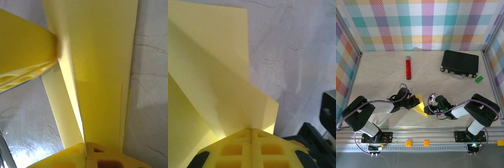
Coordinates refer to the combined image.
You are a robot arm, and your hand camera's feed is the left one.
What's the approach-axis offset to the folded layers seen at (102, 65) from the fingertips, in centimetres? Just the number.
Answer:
2.0
